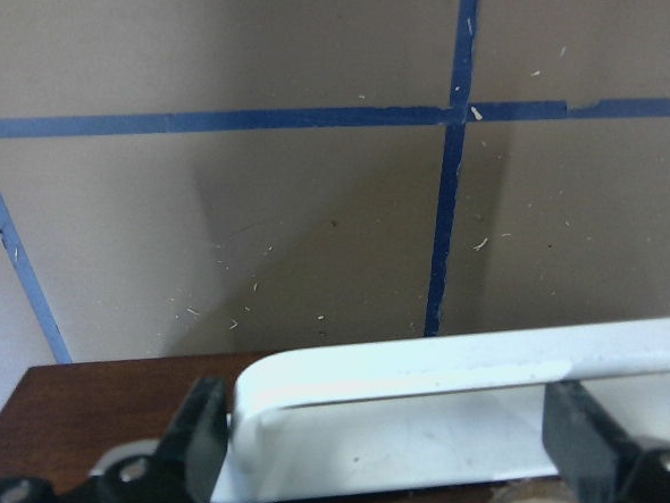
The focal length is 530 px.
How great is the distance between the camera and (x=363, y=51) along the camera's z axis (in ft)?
0.792

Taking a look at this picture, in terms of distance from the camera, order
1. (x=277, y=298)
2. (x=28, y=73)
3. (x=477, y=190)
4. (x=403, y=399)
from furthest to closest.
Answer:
1. (x=277, y=298)
2. (x=477, y=190)
3. (x=28, y=73)
4. (x=403, y=399)

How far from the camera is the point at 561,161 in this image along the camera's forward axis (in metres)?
0.275

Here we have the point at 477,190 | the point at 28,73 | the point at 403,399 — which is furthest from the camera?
the point at 477,190

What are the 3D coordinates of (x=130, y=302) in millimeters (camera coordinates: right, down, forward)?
(-122, 30, 319)

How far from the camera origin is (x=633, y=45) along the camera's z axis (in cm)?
24.2

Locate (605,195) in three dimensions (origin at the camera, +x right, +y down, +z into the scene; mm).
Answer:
(148, -30, 287)

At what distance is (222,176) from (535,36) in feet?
0.540

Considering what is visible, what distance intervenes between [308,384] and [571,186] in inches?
8.09

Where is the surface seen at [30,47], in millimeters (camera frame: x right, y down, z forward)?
(-135, -91, 237)

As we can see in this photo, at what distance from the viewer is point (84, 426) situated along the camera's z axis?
0.636 ft

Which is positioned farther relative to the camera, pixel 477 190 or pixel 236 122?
pixel 477 190

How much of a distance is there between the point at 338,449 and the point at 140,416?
0.270 ft

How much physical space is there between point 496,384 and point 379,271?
167mm

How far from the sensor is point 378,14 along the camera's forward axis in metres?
0.233

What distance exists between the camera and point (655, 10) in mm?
234

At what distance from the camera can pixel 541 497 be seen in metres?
0.169

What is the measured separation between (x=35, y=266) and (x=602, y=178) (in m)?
0.316

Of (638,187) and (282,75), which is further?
(638,187)

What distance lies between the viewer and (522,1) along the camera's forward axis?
23.1cm

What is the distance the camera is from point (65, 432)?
0.628 ft

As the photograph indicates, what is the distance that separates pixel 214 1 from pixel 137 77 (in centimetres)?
5.0

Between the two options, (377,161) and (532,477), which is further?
(377,161)
